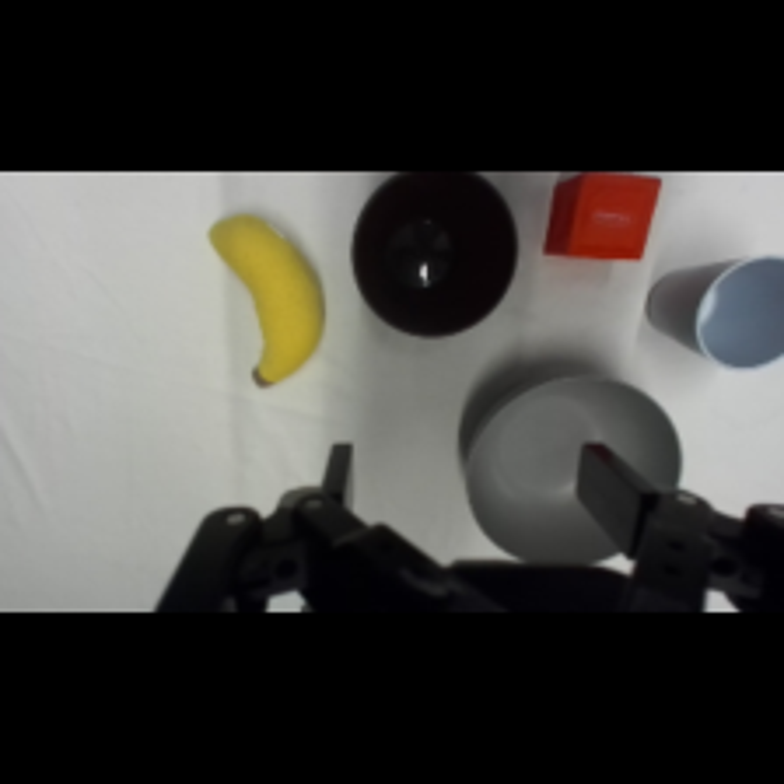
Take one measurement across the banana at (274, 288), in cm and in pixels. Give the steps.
Real span ≈ 12.8 cm
Endpoints: (252, 216), (300, 370)
Span in pixels = sqrt((300 - 252)^2 + (370 - 216)^2) = 161 px
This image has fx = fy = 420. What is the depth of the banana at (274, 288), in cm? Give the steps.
Distance = focal length * real span / span in pixels = 420 * 12.8 / 161 = 33.4 cm
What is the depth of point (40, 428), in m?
0.419
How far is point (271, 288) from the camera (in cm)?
33.0
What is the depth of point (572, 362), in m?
0.392
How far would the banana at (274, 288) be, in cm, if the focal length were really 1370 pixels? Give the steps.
Distance = focal length * real span / span in pixels = 1370 * 12.8 / 161 = 108.9 cm
